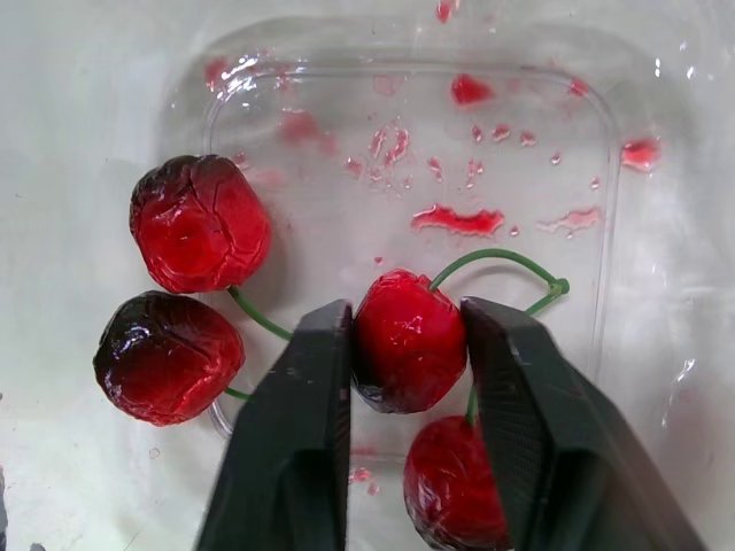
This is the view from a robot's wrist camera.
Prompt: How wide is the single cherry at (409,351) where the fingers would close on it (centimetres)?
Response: roughly 2.2 cm

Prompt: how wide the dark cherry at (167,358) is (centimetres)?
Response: roughly 3.1 cm

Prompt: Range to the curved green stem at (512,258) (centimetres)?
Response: roughly 11.6 cm

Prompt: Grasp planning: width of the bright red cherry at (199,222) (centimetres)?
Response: roughly 2.9 cm

